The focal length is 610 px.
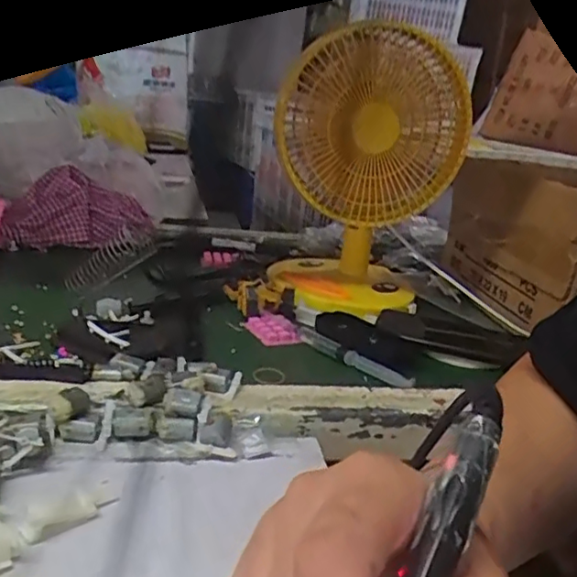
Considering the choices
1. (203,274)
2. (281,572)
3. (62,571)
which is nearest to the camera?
(281,572)

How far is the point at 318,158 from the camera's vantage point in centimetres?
67.2

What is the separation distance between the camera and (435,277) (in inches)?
33.91

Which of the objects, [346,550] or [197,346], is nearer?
[346,550]

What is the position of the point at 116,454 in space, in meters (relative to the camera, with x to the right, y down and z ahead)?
(-0.121, 0.117, 0.434)

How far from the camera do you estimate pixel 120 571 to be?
1.111 feet

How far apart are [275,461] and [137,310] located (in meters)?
0.275

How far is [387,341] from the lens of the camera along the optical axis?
2.129 feet

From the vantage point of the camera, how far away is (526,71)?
5.648 ft

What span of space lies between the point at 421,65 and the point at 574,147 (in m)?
1.120

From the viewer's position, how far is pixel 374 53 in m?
0.661

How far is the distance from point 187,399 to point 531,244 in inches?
18.12

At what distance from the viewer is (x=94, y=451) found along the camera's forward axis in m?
0.433

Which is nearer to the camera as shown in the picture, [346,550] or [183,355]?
[346,550]

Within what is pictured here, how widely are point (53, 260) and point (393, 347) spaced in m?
0.492

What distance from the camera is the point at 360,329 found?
66.1cm

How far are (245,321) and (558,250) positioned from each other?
0.375 m

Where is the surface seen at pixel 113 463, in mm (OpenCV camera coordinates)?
(-121, 121, 424)

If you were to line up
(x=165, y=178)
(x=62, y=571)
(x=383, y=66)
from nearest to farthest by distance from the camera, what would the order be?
1. (x=62, y=571)
2. (x=383, y=66)
3. (x=165, y=178)

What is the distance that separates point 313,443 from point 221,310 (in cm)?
27.2

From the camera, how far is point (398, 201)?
0.714 m

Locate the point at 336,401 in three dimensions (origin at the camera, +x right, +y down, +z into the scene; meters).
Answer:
(0.040, 0.094, 0.511)

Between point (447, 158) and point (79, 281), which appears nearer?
point (79, 281)
